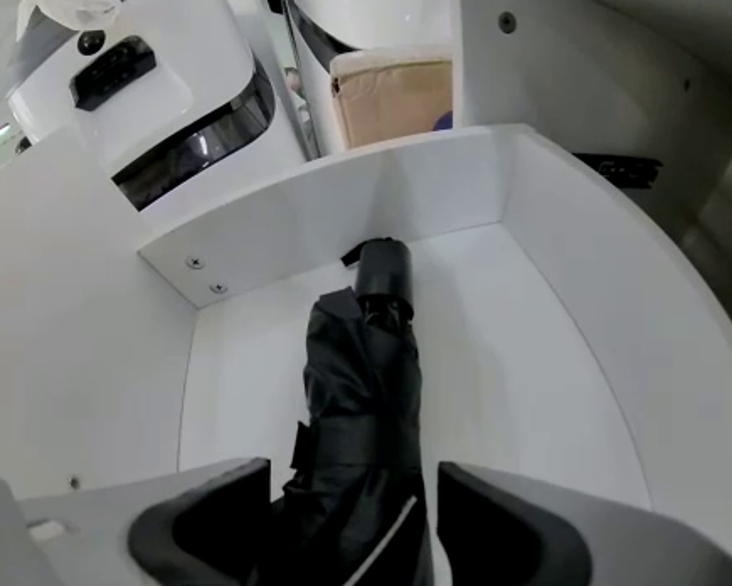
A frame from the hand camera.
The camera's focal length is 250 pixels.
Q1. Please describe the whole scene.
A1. A black item lies in a white compartment with a flat bottom and raised sides, between the dark-tipped jaws of a gripper. Behind the compartment are glossy white machines with black panels and a brown box.

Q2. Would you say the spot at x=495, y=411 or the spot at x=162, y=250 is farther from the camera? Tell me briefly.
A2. The spot at x=162, y=250, by depth.

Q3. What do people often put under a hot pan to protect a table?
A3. A trivet or heatproof mat

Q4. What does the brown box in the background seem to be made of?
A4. Cardboard

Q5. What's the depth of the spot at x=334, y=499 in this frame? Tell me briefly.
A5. 7.6 centimeters from the camera.

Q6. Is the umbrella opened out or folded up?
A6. The umbrella is folded up with a strap around it.

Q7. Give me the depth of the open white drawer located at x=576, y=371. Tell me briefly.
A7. Roughly 14.0 centimeters.

